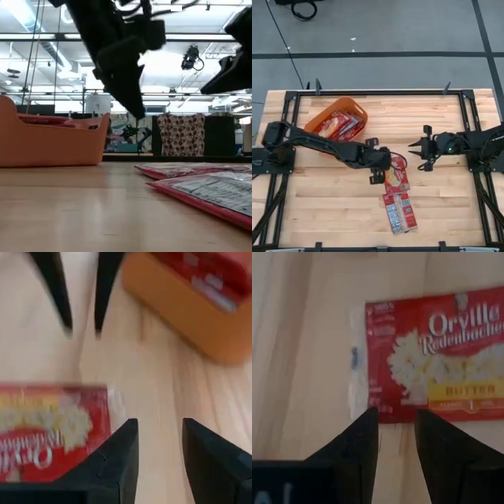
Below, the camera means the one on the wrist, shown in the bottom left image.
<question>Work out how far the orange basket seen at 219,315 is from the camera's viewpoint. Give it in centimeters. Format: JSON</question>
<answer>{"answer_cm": 29.7}</answer>
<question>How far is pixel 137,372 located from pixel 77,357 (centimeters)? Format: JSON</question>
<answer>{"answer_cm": 7.3}</answer>
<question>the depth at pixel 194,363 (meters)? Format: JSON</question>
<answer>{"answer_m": 0.344}</answer>
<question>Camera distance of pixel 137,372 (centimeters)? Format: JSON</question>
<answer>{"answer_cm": 31.0}</answer>
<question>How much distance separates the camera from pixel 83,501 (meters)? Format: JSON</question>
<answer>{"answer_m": 0.035}</answer>
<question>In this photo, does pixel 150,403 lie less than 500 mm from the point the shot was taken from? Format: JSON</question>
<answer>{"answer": true}</answer>
